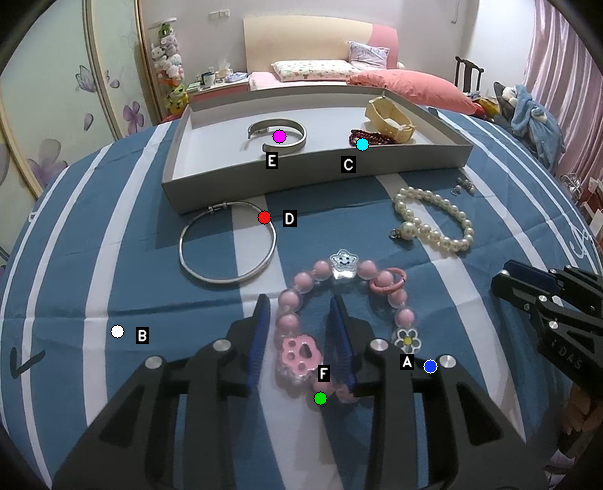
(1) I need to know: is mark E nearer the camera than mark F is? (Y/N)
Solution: N
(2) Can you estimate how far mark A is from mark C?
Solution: 23.2 centimetres
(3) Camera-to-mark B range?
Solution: 10.9 centimetres
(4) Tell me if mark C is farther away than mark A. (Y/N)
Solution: Y
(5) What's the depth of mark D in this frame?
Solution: 16.5 centimetres
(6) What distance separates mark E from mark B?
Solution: 24.7 centimetres
